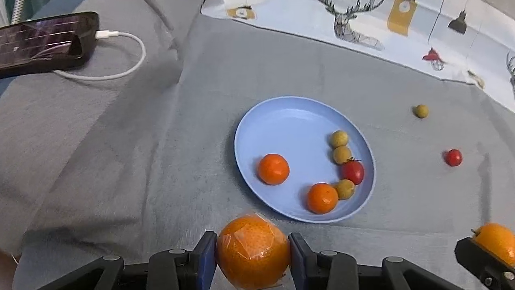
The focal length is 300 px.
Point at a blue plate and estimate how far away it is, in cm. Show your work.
Location: (283, 122)
Edge pixels: (247, 112), (361, 208)
Size in the image = sqrt((361 - 247)^2 + (208 - 112)^2) = 149 px
Real size: about 19.6 cm
Distance from the camera = focal length * real size / size in the image = 300 * 19.6 / 149 = 39.5 cm
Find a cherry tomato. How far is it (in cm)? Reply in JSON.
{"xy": [353, 172], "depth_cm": 38.6}
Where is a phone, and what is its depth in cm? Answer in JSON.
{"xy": [30, 47], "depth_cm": 21.4}
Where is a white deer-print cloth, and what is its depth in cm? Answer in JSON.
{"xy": [365, 4], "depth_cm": 61.8}
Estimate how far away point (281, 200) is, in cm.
36.7
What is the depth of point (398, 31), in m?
0.64
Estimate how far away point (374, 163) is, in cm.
39.6
